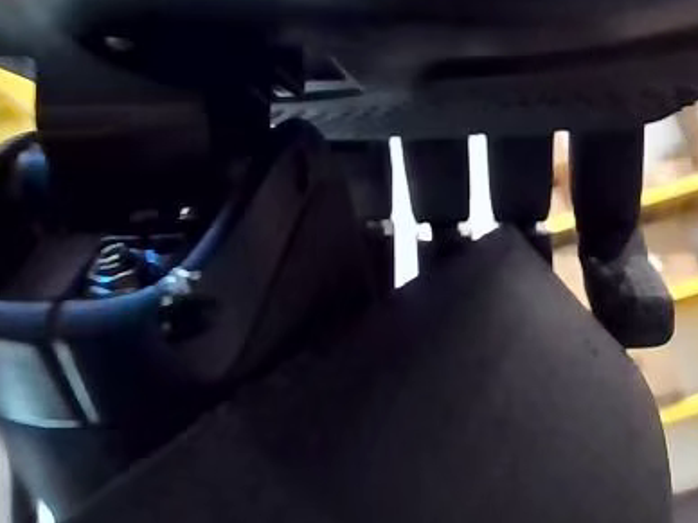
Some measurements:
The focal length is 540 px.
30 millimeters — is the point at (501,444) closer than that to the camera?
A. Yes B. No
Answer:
B
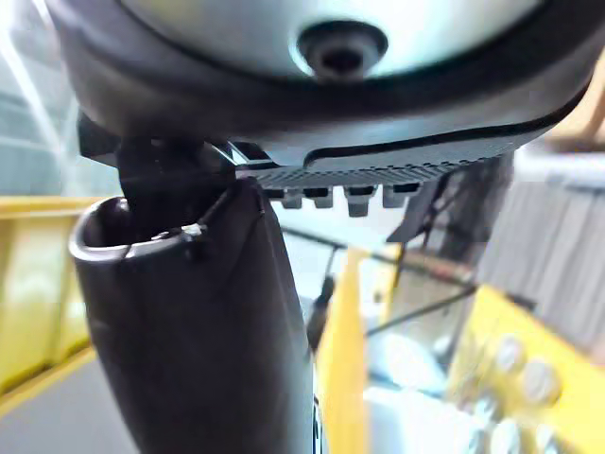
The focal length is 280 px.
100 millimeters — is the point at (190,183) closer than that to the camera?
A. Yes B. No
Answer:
A
